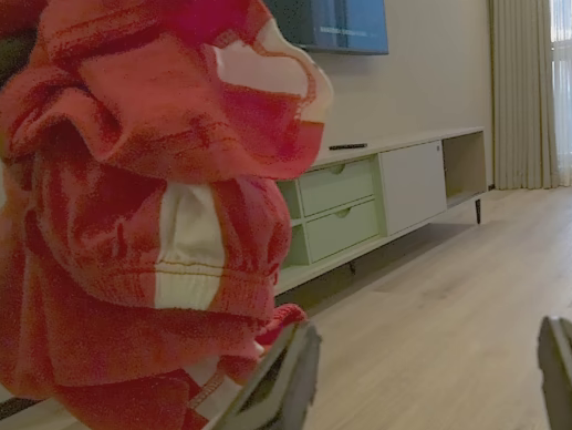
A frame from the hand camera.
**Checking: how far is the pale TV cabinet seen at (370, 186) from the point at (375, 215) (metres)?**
Approx. 0.12 m.

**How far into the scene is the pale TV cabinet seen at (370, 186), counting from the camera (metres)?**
Approx. 2.01 m.

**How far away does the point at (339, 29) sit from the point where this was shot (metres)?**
Approx. 2.28 m.

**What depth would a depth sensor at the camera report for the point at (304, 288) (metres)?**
Approx. 2.17 m.

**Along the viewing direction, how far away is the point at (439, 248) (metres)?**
Approx. 2.43 m.

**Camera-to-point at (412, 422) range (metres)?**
Approx. 1.10 m.

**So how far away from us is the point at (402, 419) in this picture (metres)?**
Approx. 1.12 m.

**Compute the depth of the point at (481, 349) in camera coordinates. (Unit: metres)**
Approx. 1.36 m.

